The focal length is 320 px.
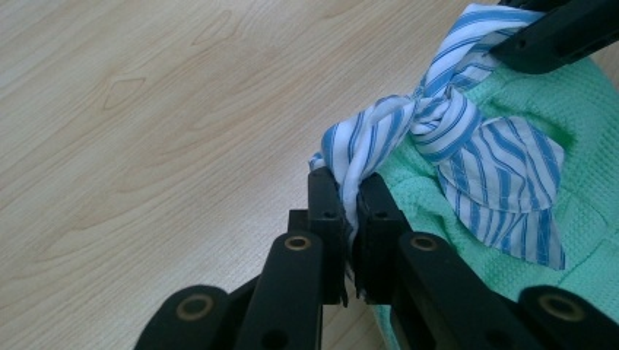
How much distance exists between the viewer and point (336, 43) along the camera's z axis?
20.7 cm

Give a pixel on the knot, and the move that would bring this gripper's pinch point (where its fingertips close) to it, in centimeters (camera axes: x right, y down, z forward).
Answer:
(438, 115), offset (2.8, -2.5, -2.1)

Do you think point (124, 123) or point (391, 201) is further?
point (124, 123)

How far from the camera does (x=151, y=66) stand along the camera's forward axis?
0.202m

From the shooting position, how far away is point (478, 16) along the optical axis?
96 mm

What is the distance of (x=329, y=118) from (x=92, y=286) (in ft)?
0.513

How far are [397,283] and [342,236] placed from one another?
0.017 meters

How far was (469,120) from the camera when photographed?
93 millimetres

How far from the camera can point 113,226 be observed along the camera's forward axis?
17.2 centimetres

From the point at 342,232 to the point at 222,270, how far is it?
0.350 ft

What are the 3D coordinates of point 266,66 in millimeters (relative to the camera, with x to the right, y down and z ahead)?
(-28, -70, 202)

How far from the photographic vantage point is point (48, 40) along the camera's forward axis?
20.9 centimetres

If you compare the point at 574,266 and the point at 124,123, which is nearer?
the point at 574,266

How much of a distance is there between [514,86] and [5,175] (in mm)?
257

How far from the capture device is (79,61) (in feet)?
0.669

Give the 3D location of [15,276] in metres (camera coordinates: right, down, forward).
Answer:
(-0.153, 0.053, 0.164)

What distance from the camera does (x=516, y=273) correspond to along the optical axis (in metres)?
0.123
